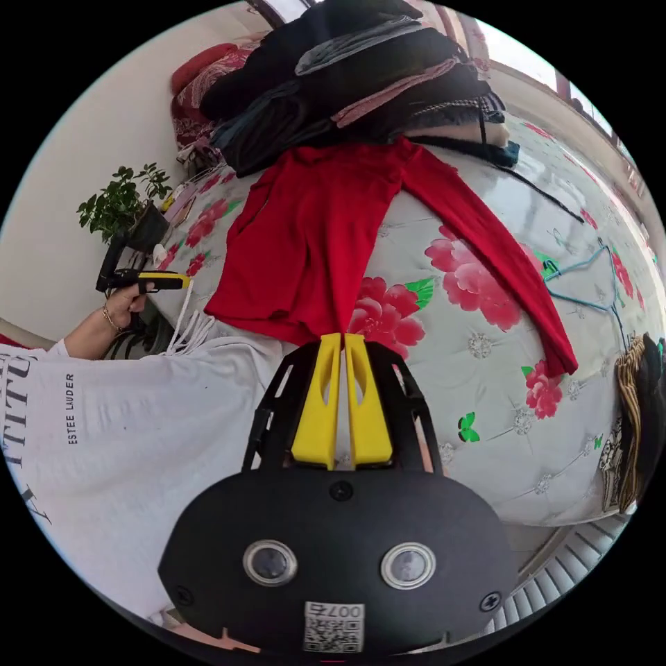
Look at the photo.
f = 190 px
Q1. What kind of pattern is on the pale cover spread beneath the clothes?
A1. It has large pinkish-red flowers with green leaves on a pale background.

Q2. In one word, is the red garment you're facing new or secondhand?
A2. Unknown

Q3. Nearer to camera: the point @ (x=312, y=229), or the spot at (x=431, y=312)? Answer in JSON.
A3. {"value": "spot at (x=431, y=312)"}

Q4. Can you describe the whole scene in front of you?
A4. A red long-sleeved garment is spread out on a pale flowery cover, just ahead of my black and yellow gripper, with a pile of mostly dark folded clothes behind it. On the left, a person in a white top holds another black and yellow device near a leafy potted plant. A blue hanger and some more clothes are over on the right.

